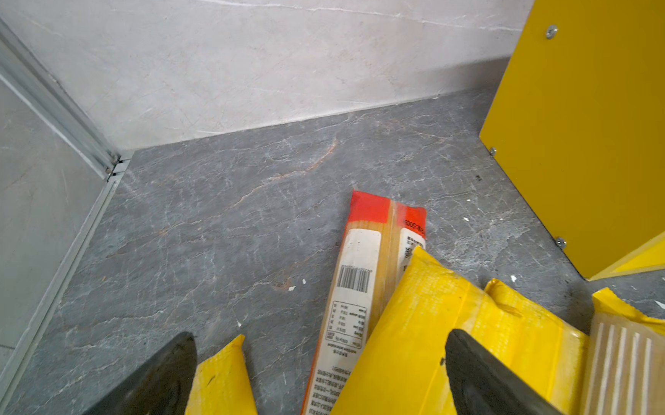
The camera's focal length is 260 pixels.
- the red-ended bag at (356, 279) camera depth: 233 mm.
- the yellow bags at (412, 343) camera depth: 183 mm.
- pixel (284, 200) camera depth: 333 mm.
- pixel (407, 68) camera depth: 419 mm.
